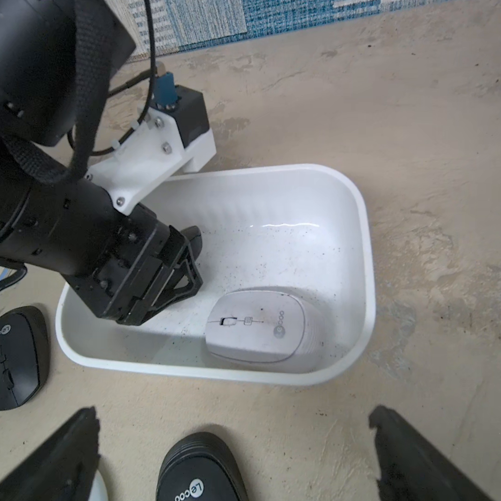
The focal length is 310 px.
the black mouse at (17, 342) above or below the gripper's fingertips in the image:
above
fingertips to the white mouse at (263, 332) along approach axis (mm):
127
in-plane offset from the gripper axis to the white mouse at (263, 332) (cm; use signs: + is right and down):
(2, 7)
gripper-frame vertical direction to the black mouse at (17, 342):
down
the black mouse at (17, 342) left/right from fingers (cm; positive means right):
-22
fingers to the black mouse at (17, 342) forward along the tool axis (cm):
17
